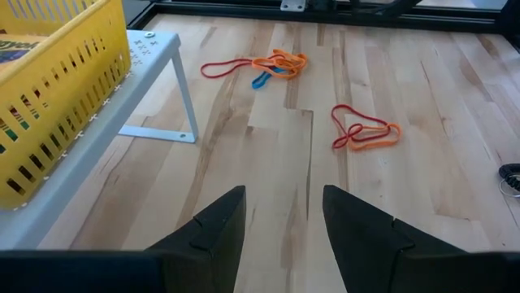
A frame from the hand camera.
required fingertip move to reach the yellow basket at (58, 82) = 113mm left, 42mm up, 39mm forward
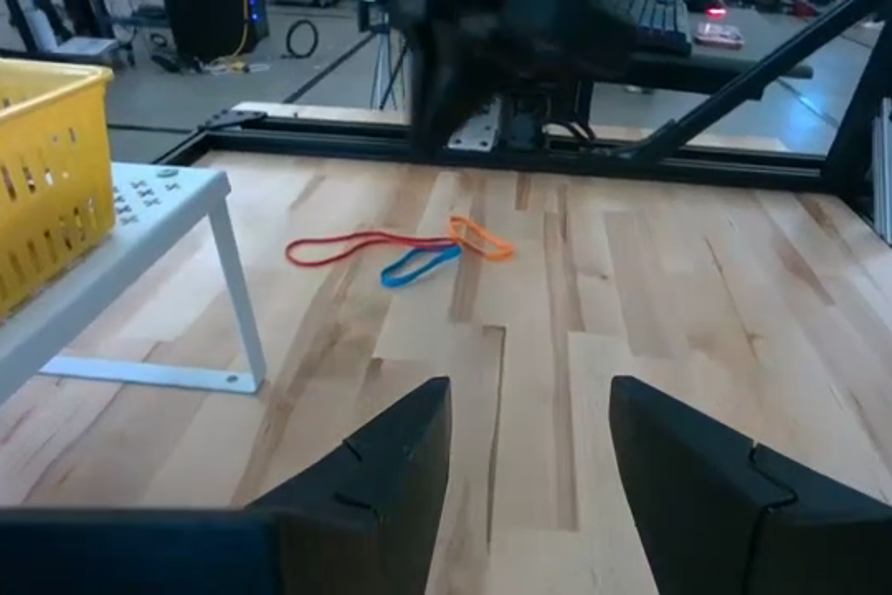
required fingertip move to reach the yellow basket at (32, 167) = 148mm left, 39mm up, 67mm forward
